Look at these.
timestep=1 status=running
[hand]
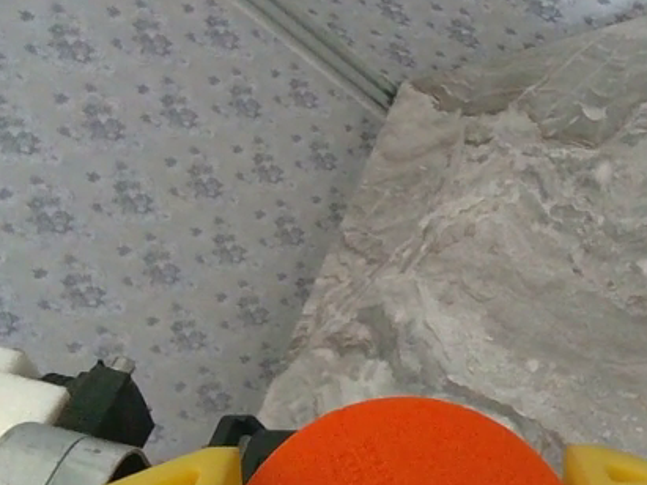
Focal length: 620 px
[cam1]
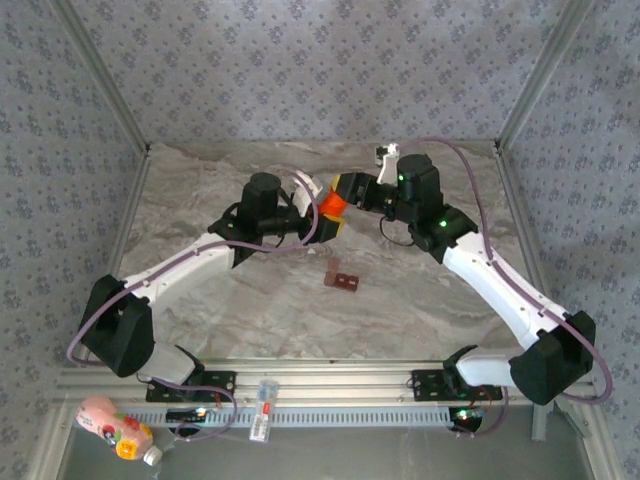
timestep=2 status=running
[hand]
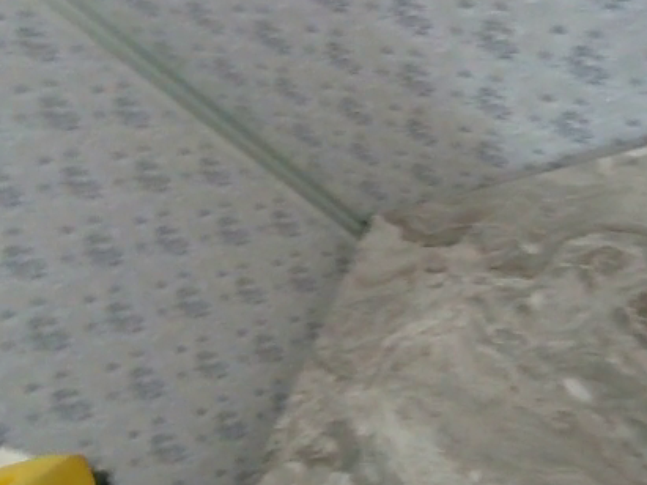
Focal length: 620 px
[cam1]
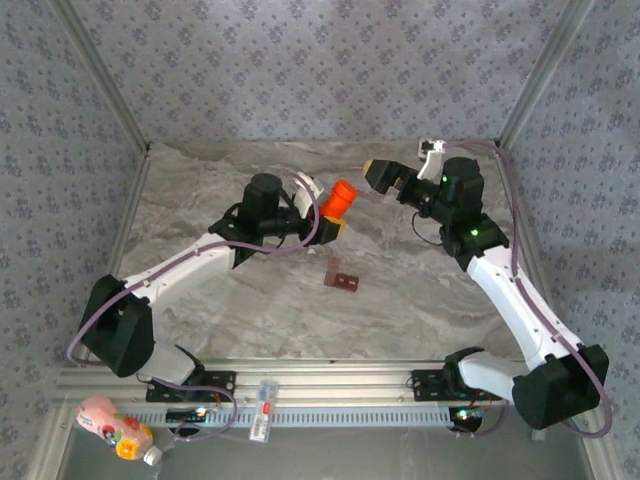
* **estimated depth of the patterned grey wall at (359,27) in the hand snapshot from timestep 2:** 635mm
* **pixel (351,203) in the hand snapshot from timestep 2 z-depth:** 970mm
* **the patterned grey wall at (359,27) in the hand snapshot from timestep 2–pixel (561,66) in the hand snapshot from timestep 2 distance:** 208mm
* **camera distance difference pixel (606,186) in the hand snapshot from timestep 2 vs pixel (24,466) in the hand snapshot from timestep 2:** 488mm
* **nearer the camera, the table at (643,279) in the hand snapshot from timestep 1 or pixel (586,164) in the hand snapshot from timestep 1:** the table at (643,279) in the hand snapshot from timestep 1
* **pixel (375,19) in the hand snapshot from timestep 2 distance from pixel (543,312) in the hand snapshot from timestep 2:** 333mm
